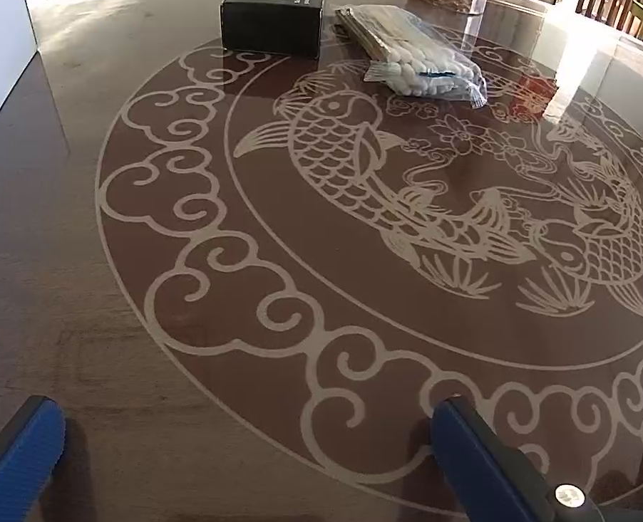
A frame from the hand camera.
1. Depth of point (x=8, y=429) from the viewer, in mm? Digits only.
76
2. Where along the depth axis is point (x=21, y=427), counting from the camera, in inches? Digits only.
3.1
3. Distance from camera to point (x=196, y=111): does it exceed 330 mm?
no
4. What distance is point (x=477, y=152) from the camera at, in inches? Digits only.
8.0
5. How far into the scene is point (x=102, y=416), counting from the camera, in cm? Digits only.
10.5
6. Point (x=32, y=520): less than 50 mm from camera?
no
